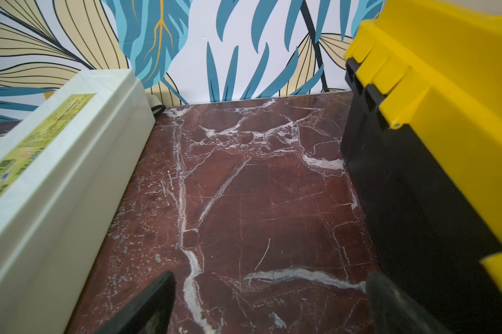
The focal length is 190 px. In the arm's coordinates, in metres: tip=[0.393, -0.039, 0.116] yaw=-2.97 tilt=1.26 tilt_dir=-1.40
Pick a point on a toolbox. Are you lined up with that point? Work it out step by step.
Toolbox: at (446, 119)
Going straight down, the gripper lands at: (272, 323)
Error right in the image ≈ 0.091 m
Error up in the image ≈ 0.055 m
Image right, in the arm's axes = (cos(yaw), sin(yaw)) = (cos(-2.97), sin(-2.97)) = (-0.985, -0.171)
Image up, in the arm's axes = (-sin(yaw), cos(yaw)) = (0.171, -0.985)
Move = error right · image right + error up · image up = 0.091 · (-0.985, -0.171) + 0.055 · (0.171, -0.985) = (-0.080, -0.070) m
New position = tip + move = (0.393, -0.039) + (-0.080, -0.070) = (0.313, -0.109) m
Length of the move = √((-0.080)² + (-0.070)²) = 0.106 m
Lined up (within 0.02 m)? 0.106 ≥ 0.02, so no
